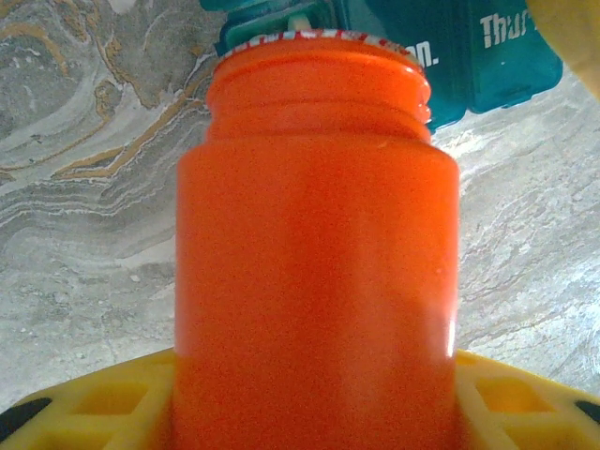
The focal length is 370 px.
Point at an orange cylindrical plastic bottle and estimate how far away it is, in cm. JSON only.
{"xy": [317, 196], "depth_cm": 5.2}
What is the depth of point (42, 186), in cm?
10.6
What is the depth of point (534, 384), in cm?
6.3
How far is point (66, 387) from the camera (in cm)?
6.5
